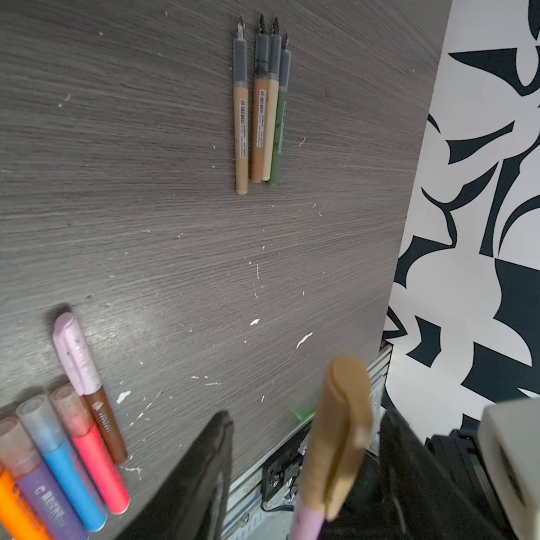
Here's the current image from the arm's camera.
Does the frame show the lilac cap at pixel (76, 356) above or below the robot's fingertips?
above
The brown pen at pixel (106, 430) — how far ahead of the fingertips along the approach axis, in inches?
3.6 inches
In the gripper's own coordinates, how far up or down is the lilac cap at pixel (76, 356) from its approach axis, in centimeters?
down by 5.5 centimeters
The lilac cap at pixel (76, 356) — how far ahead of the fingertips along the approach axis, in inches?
3.6 inches
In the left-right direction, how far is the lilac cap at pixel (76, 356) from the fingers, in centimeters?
left by 14.8 centimeters
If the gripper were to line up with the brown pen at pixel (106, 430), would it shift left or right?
left
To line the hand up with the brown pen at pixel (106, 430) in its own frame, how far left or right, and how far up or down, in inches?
left by 5.9 inches; down by 4.9 inches
